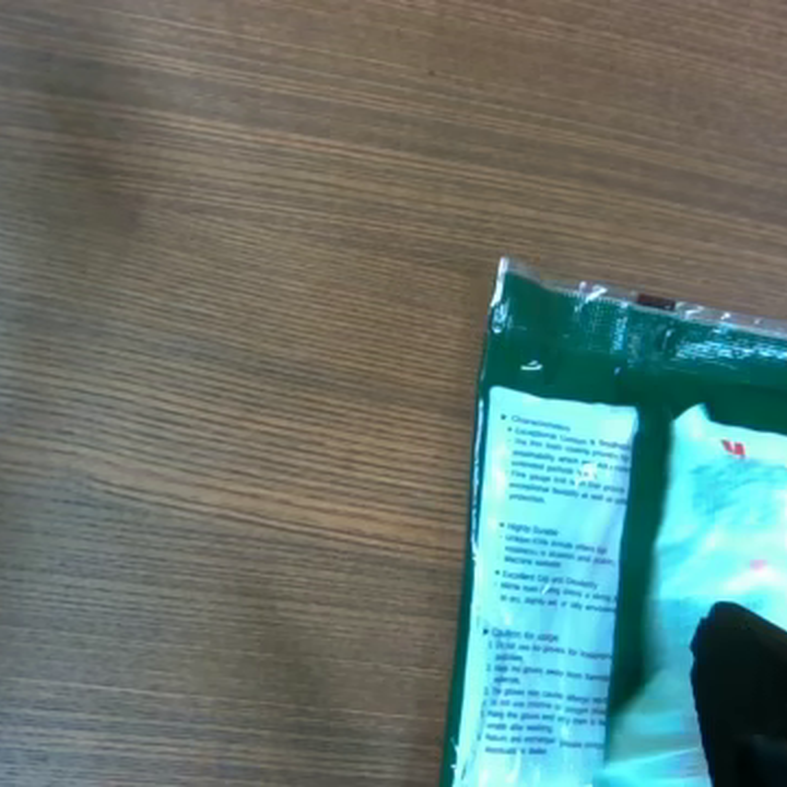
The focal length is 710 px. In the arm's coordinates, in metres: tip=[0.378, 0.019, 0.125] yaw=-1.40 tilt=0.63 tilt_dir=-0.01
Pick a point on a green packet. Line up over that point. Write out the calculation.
Green packet: at (604, 357)
Where the gripper would land: (274, 569)
Gap right in the image: about 0.112 m
Gap up in the image: about 0.072 m
Image right, in the arm's axes = (cos(yaw), sin(yaw)) = (cos(-1.40), sin(-1.40)) = (0.170, -0.985)
Image up, in the arm's axes = (-sin(yaw), cos(yaw)) = (0.985, 0.170)
Move = gap right * image right + gap up * image up = 0.112 * (0.170, -0.985) + 0.072 * (0.985, 0.170) = (0.090, -0.098) m
Goal = tip + move = (0.378, 0.019) + (0.090, -0.098) = (0.468, -0.079) m
Distance to move = sqrt(0.090^2 + (-0.098)^2) = 0.133 m
Lined up before the move (within 0.02 m)? 0.133 >= 0.02, so no
